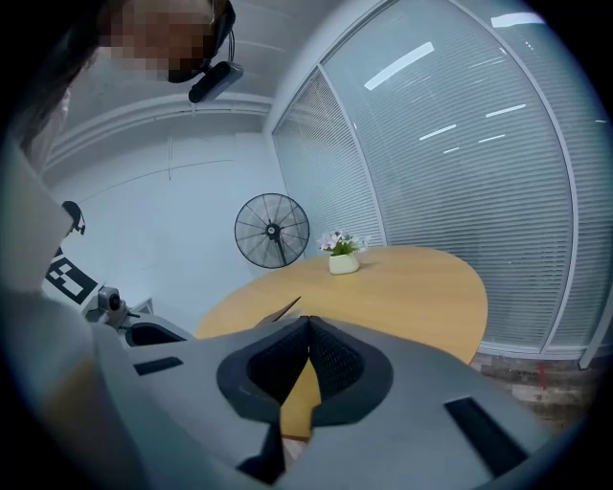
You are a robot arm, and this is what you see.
> Estimate the true distance between the spot at [203, 154] and the spot at [299, 144]. I need it in feet. Leave out the unit.
4.1
> Camera-to-spot at [328, 242] range, in feet? Leave out the unit.
1.9
> When you look at this picture and think about how far things are from the camera, which would you say is nearer, the spot at [240, 118] or the spot at [300, 177]?
spot at [300, 177]
> How far into the scene is the spot at [215, 169], counting from the camera, in feet? Leave out the unit.
4.9
